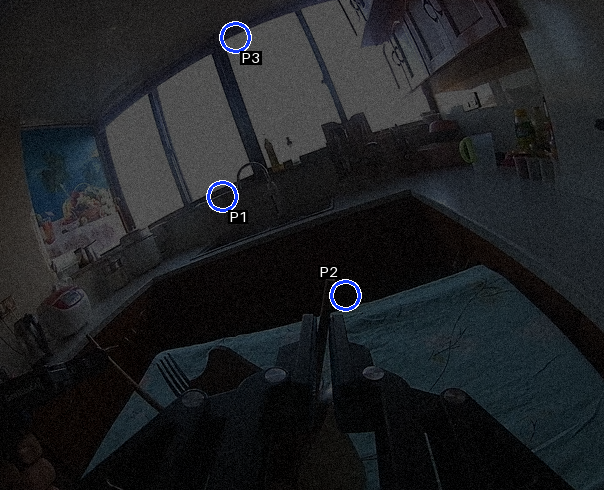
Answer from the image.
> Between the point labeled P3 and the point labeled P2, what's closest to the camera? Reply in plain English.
I'd say the point labeled P2.
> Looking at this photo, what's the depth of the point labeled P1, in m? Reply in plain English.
Estimated at 1.73 m.
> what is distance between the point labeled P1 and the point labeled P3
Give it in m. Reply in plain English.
The distance is about 1.28 m.
